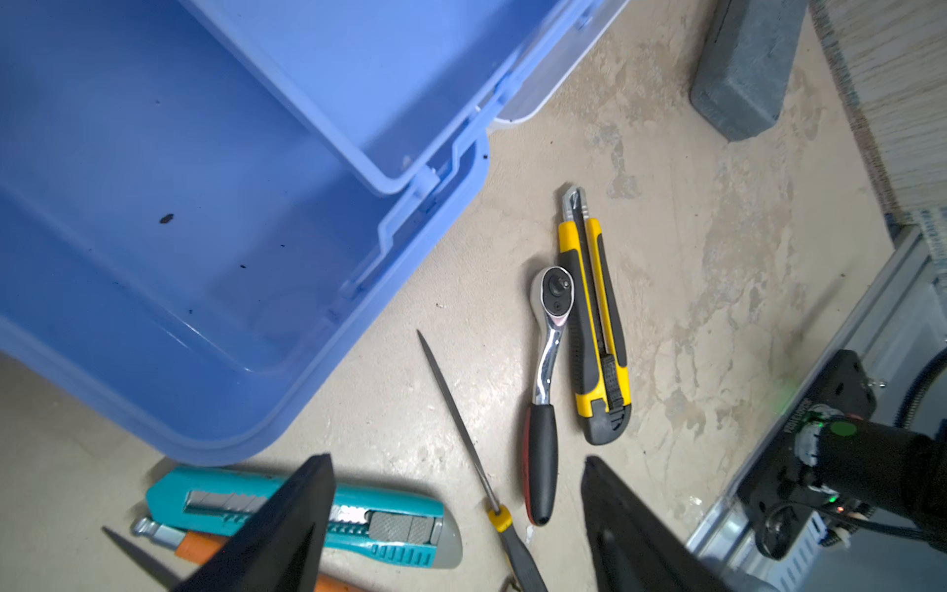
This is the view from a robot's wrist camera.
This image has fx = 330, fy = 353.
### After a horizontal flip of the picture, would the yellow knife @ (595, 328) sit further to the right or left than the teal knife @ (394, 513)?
left

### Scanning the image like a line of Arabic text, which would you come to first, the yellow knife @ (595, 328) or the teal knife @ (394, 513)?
the yellow knife

